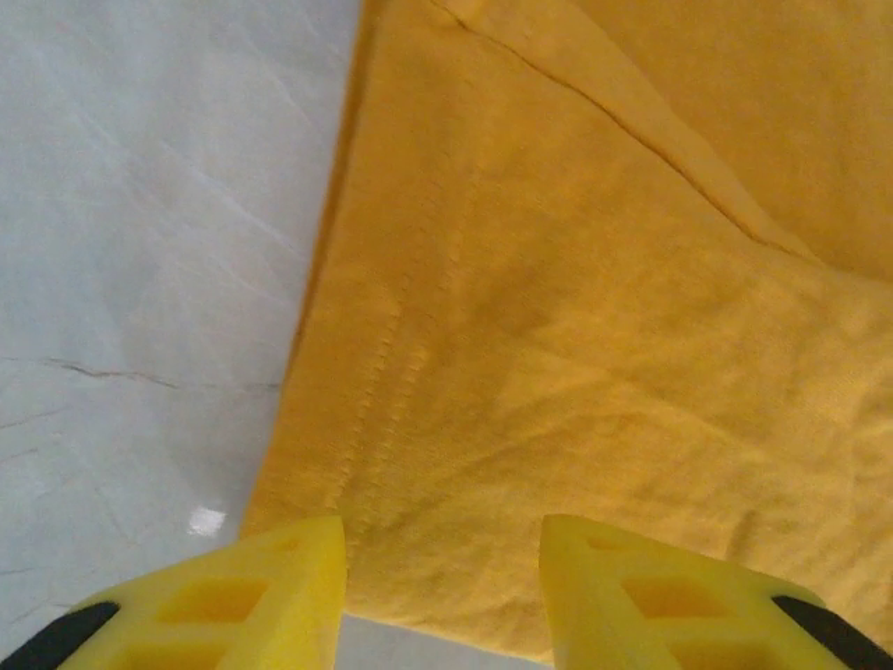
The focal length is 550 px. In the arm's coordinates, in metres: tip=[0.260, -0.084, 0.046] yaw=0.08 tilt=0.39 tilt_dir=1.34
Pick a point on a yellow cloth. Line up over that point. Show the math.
Yellow cloth: pixel (583, 306)
Where the gripper would land: (433, 512)
Offset right in the picture: about 0.026 m
Offset up in the picture: about 0.040 m
Picture right, in the arm's axes = (cos(yaw), sin(yaw)) = (cos(0.08), sin(0.08)) = (0.997, 0.080)
Picture up, in the arm's axes = (-sin(yaw), cos(yaw)) = (-0.080, 0.997)
Move = offset right * picture right + offset up * picture up = 0.026 * (0.997, 0.080) + 0.040 * (-0.080, 0.997) = (0.023, 0.042) m
New position = tip + move = (0.260, -0.084) + (0.023, 0.042) = (0.283, -0.042) m
Distance to move = sqrt(0.023^2 + 0.042^2) = 0.048 m
Lined up before moving (within 0.02 m)? 0.048 >= 0.02, so no
